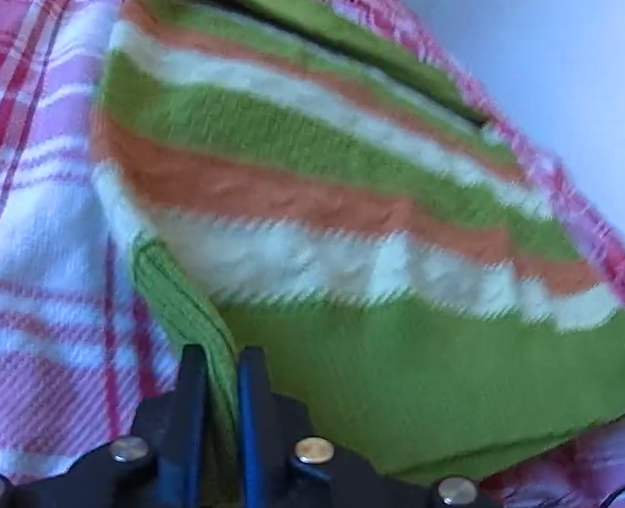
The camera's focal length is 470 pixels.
**Question:** How far does the spot at pixel (22, 77) lie from the point of view of this shot? A rough figure will do.
**Answer:** 0.18 m

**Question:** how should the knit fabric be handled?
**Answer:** Pull gently so it doesn't stretch or snag.

**Question:** Seen from the camera, which is farther off, the spot at pixel (154, 124) or the spot at pixel (385, 488)?
**Answer:** the spot at pixel (154, 124)

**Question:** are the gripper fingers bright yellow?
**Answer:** No, the gripper fingers are black.

**Question:** Along the viewing direction, how far away is the knitted sweater at (312, 195)? A rough figure will do.
**Answer:** 0.22 m

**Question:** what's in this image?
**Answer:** A black gripper holds the edge of a striped knit item lying on a pink and white plaid cloth.

